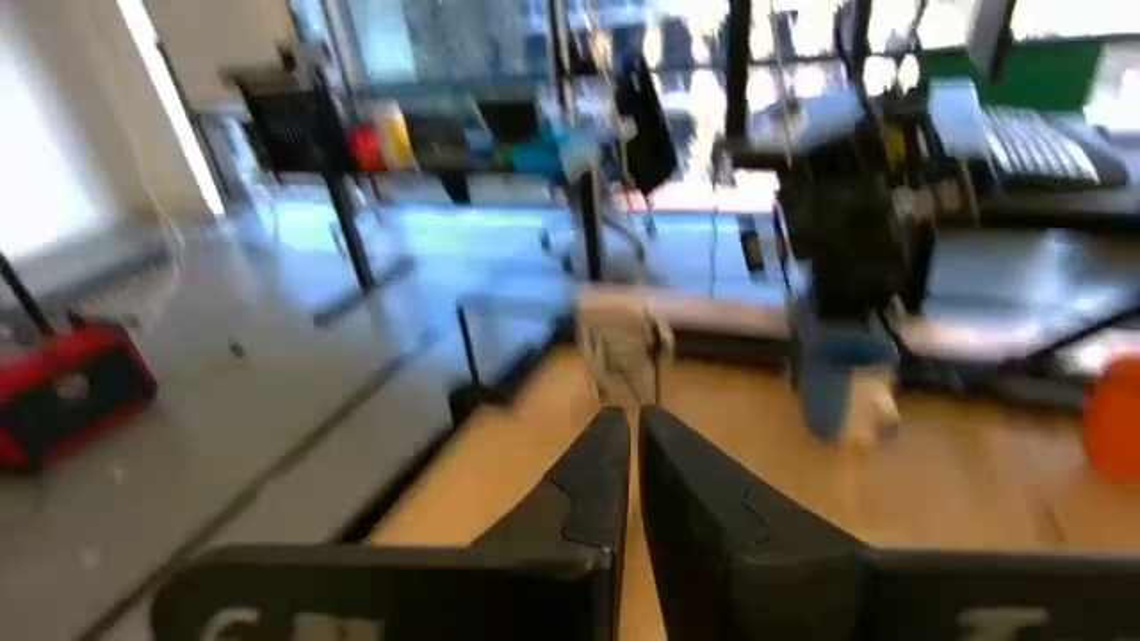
### I'd like to know the width of the blue mug. [centimetres]
9.1 cm

### I'd like to know the distance between the wooden board at (x=980, y=483) and the blue mug at (x=848, y=358). [centimetres]
16.2 cm

